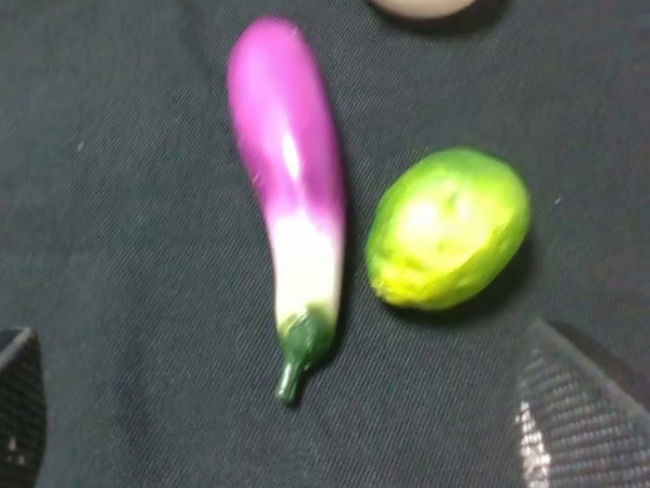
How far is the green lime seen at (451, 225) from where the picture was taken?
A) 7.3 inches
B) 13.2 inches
B

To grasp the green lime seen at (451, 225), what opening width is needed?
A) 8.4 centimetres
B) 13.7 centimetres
A

